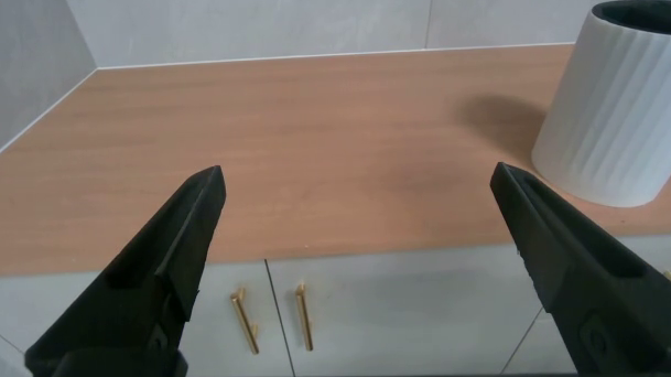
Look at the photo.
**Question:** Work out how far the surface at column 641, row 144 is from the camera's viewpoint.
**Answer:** around 38.5 cm

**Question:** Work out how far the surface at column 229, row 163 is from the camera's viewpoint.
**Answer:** around 51.9 cm

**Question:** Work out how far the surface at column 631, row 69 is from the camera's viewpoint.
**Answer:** around 35.7 cm

